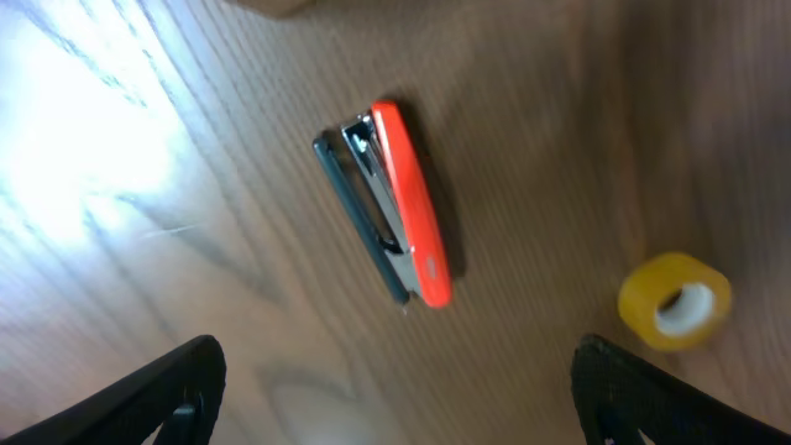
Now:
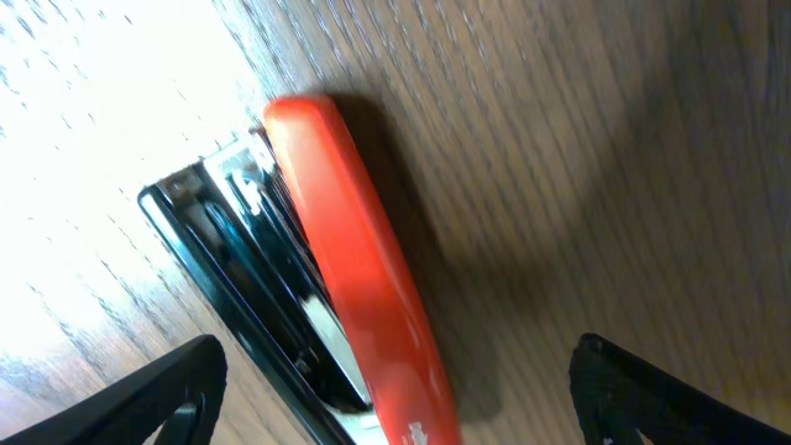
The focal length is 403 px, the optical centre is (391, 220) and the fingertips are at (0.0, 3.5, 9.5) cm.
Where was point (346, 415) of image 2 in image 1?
[393, 254]
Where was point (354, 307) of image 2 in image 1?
[402, 186]
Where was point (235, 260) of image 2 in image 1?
[351, 173]
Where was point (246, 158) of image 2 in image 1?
[360, 128]
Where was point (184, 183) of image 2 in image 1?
[331, 138]
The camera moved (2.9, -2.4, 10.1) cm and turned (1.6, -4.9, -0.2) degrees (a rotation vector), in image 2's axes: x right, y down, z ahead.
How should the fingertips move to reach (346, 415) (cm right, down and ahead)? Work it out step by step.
In image 1: (393, 254)
Lens distortion: small
Corrected for the turn = (393, 254) rotated by (-1.6, 4.9, 0.2) degrees = (427, 266)
Shift in y = 266 - 415 = -149 px
Pixels from centre = 266 - 220 = 46 px
Depth = (focal length * move down - pixels from centre * move ahead) / shift = (403 * (-2.4) - 46 * 10.1) / (-149) = (-967.2 - 464.6) / (-149) = -1431.8 / (-149) = 9.6 cm
Right of the camera = (x - centre x) * depth / focal length = (346 - 391) * 9.6 / 403 = -1.1 cm
Down from the camera = (y - centre y) * depth / focal length = (415 - 220) * 9.6 / 403 = 4.6 cm
From the fingertips = (right, down, depth) - fingertips = (-1.1, 4.6, 9.6) - (0.0, 3.5, 9.5) = (-1.1, 1.1, 0.1) cm
Between the fingers? maybe
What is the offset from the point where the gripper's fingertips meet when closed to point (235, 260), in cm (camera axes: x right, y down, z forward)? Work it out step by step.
In image 1: (351, 173)
Lens distortion: small
Corrected for the turn = (351, 173) rotated by (-1.6, 4.9, 0.2) degrees = (386, 184)
Shift in x = 386 - 235 = 151 px
Pixels from centre = 386 - 391 = -5 px
Depth = (focal length * move right - pixels from centre * move ahead) / shift = (403 * 2.9 - (-5) * 10.1) / 151 = (1168.7 - (-50.5)) / 151 = 1219.2 / 151 = 8.1 cm
Right of the camera = (x - centre x) * depth / focal length = (235 - 391) * 8.1 / 403 = -3.1 cm
Down from the camera = (y - centre y) * depth / focal length = (260 - 220) * 8.1 / 403 = 0.8 cm
From the fingertips = (right, down, depth) - fingertips = (-3.1, 0.8, 8.1) - (0.0, 3.5, 9.5) = (-3.1, -2.7, -1.4) cm
Between the fingers? no
